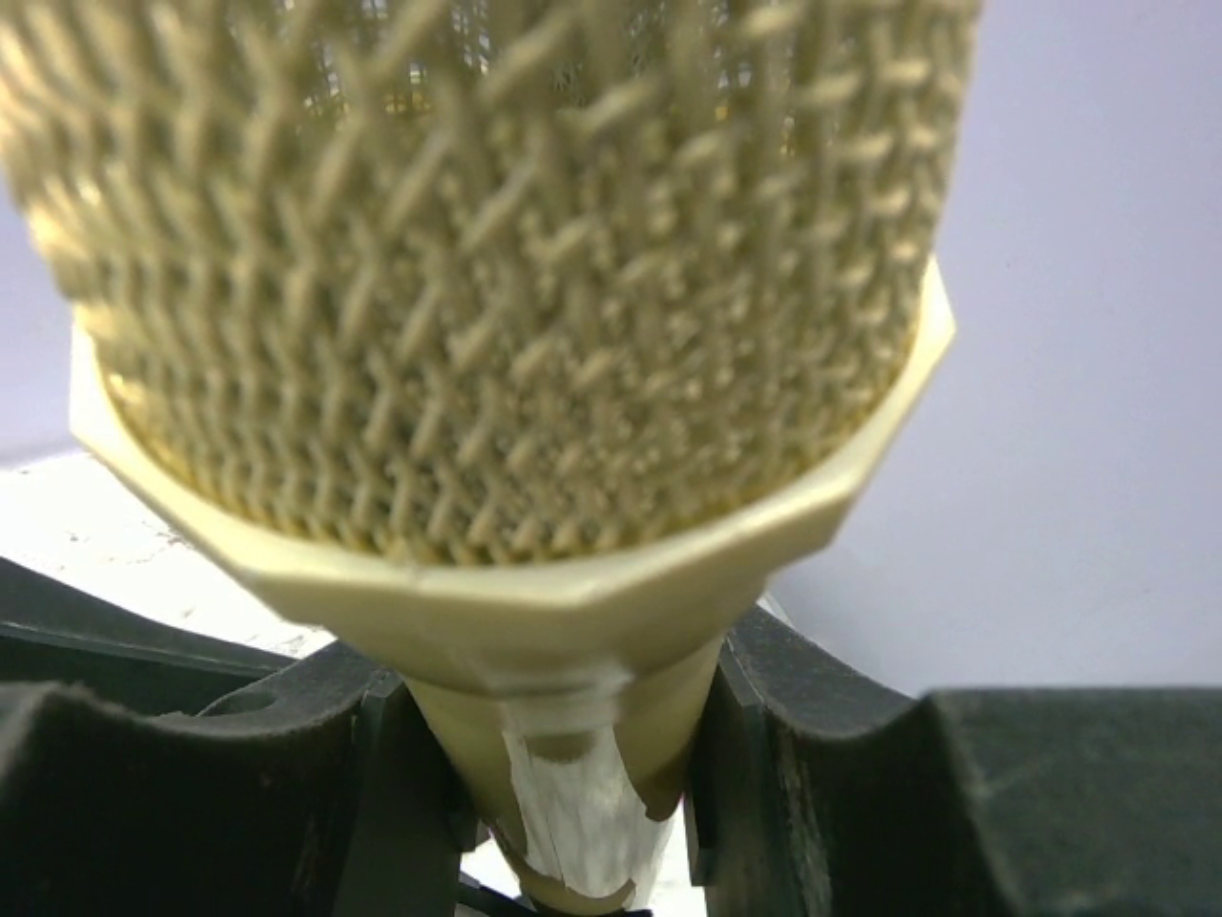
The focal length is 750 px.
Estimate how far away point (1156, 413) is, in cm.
28.0
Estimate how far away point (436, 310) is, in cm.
4.9
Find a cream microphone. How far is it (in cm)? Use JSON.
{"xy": [510, 323], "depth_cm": 4.9}
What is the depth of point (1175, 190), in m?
0.253
